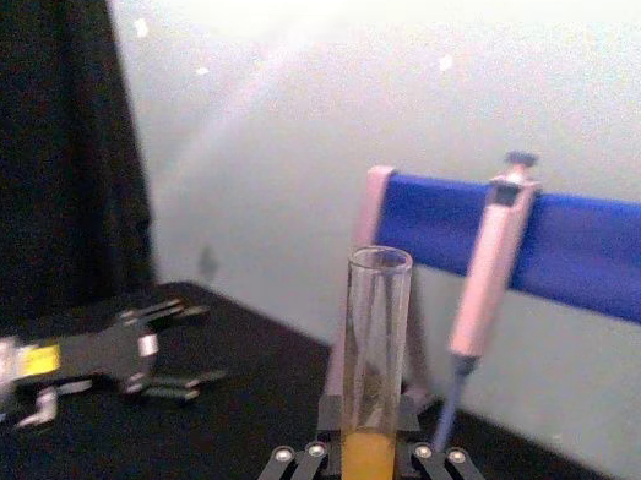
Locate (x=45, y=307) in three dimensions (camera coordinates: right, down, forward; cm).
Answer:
(-53.1, 13.3, 95.1)

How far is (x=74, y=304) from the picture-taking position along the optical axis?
99.2 centimetres

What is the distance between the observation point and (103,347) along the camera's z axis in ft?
1.28

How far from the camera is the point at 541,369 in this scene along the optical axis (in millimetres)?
447

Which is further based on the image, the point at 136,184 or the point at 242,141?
the point at 136,184

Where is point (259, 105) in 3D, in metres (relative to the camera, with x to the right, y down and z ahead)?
(-0.084, -0.187, 0.684)

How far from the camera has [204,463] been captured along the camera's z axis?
45.0 centimetres

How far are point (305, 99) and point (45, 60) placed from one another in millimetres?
575

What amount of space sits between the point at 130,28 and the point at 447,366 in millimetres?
810

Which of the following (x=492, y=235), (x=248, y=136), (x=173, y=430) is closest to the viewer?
(x=492, y=235)

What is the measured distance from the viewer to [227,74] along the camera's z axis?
2.371ft

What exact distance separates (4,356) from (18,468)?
16.5cm

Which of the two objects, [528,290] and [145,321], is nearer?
[528,290]

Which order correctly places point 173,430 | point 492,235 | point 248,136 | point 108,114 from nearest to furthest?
point 492,235
point 173,430
point 248,136
point 108,114

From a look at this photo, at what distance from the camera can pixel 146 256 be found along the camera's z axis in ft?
3.41

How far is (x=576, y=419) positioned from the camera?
430mm

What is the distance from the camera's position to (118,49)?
94.6 centimetres

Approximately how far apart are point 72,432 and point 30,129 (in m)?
0.62

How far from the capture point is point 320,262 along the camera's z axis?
0.66 m

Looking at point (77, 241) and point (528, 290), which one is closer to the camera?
point (528, 290)

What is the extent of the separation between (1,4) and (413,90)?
75.8 cm

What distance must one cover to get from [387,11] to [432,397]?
16.54 inches

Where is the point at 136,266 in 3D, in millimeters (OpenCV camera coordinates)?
(-383, 56, 1025)
